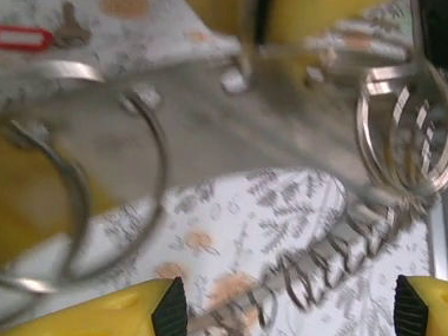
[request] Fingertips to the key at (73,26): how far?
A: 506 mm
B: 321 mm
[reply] B
